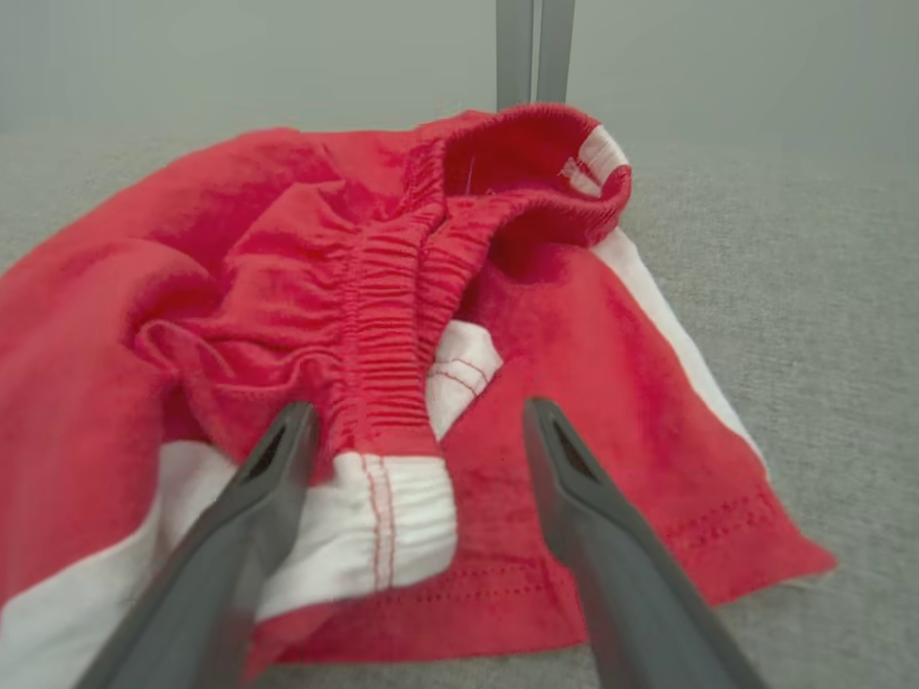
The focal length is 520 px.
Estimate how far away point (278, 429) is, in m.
0.098
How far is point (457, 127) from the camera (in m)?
0.175
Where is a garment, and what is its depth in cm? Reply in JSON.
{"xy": [393, 278], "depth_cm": 12.8}
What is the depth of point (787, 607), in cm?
10.8
